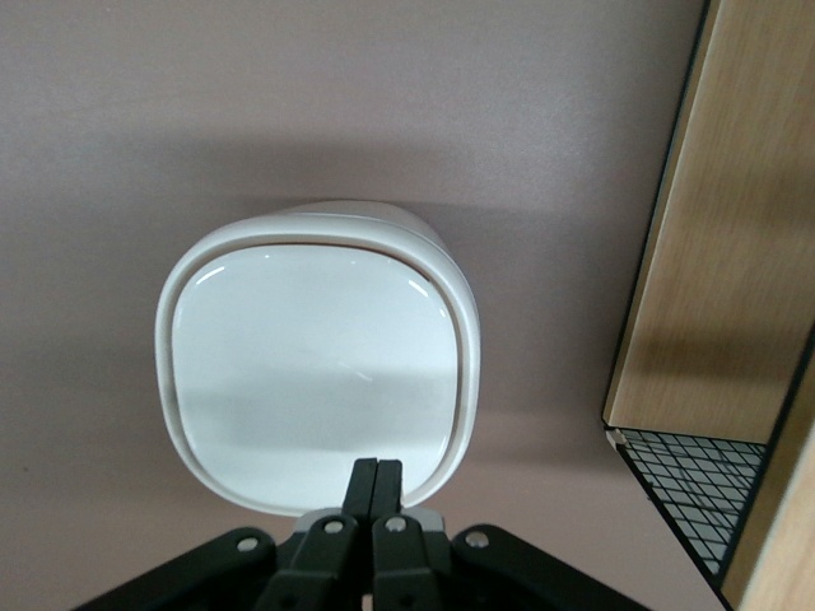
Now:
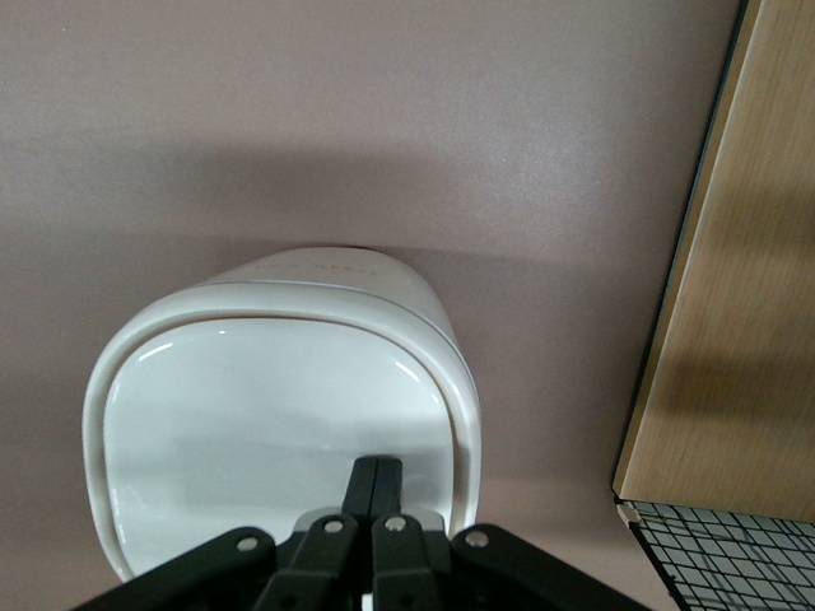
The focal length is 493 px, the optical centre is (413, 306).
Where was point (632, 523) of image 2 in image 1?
[618, 445]
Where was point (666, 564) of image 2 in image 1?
[646, 474]
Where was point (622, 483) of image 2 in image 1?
[610, 412]
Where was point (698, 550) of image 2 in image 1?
[676, 465]
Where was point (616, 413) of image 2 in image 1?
[605, 349]
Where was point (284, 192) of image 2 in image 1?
[305, 153]
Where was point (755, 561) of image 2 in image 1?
[726, 474]
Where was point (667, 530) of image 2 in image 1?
[650, 450]
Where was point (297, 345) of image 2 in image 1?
[327, 263]
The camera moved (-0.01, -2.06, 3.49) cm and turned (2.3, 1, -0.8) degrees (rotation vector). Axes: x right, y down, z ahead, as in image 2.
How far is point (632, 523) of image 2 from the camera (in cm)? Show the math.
Match in image 1: (618, 445)
Lens distortion: small
Without the rotation = (618, 445) rotated by (-2.3, -1, 0.8) degrees = (608, 468)
Parallax in y = 468 - 523 = -55 px
Pixels from centre = 468 - 306 = 162 px
Depth = (focal length * move down - pixels from centre * move ahead) / parallax = (493 * (-2.06) - 162 * 3.49) / (-55) = (-1015.58 - 565.38) / (-55) = -1580.96 / (-55) = 28.7 cm
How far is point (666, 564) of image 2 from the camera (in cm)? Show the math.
Match in image 1: (646, 474)
Lens distortion: small
Without the rotation = (646, 474) rotated by (-2.3, -1, 0.8) degrees = (636, 498)
Parallax in y = 498 - 564 = -66 px
Pixels from centre = 498 - 306 = 192 px
Depth = (focal length * move down - pixels from centre * move ahead) / parallax = (493 * (-2.06) - 192 * 3.49) / (-66) = (-1015.58 - 670.08) / (-66) = -1685.66 / (-66) = 25.5 cm
